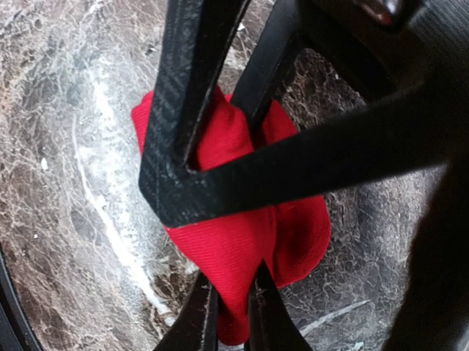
Q1. Say how far the tool tip is from the bright red soft fabric sock.
A1. 25 millimeters

